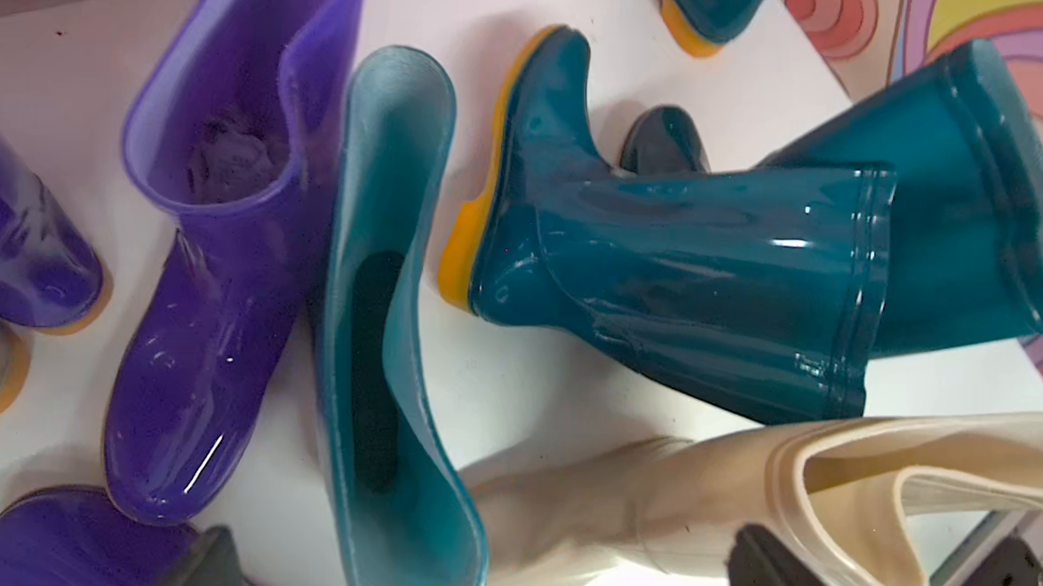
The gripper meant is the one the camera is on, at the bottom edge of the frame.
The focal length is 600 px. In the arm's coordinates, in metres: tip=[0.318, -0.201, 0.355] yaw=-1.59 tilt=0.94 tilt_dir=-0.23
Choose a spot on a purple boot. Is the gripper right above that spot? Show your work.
Purple boot: at (50, 533)
Going straight down, the gripper lands at: (395, 547)
Error right in the image: about -0.157 m
Error up in the image: about 0.003 m
Image right, in the arm's axes = (cos(yaw), sin(yaw)) = (cos(-1.59), sin(-1.59)) = (-0.019, -1.000)
Image up, in the arm's axes = (-sin(yaw), cos(yaw)) = (1.000, -0.019)
Move = error right * image right + error up * image up = -0.157 * (-0.019, -1.000) + 0.003 * (1.000, -0.019) = (0.006, 0.157) m
Target = tip + move = (0.318, -0.201) + (0.006, 0.157) = (0.324, -0.044) m
Distance to move = sqrt(0.006^2 + 0.157^2) = 0.157 m
Lined up (within 0.02 m)? 0.157 >= 0.02, so no
